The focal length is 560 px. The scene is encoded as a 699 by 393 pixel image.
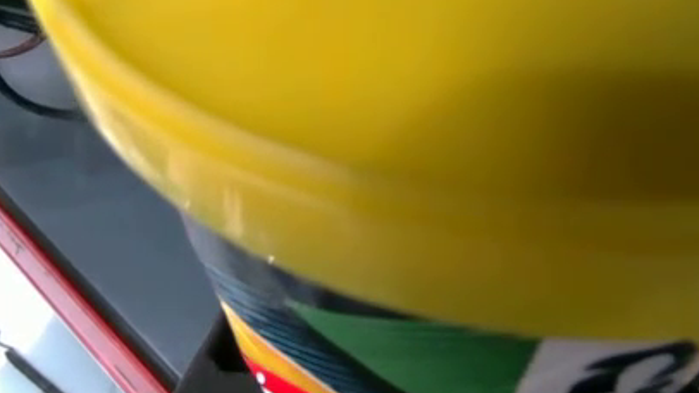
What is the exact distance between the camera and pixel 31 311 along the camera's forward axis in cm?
134.9

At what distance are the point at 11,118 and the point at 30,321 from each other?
1036mm

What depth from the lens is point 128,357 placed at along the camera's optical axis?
0.35m

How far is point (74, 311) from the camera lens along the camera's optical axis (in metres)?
0.38

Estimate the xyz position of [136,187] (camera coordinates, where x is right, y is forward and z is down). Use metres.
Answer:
(-0.163, 0.439, -0.007)

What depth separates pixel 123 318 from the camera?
36.7cm

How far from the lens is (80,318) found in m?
0.38

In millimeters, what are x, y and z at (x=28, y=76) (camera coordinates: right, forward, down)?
(-282, 509, -105)

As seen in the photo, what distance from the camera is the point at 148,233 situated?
41.4 cm

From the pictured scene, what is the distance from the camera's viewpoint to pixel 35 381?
1.25 meters

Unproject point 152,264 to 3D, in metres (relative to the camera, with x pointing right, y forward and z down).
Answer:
(-0.137, 0.397, 0.048)

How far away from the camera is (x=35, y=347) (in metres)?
1.30

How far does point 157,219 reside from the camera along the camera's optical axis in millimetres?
420
